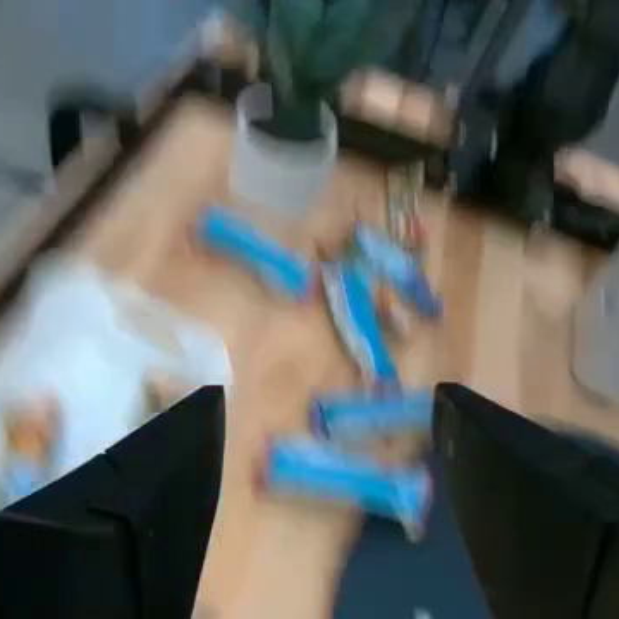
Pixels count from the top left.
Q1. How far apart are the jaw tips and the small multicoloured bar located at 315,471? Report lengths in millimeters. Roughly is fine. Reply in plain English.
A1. 273 mm from the fingertips.

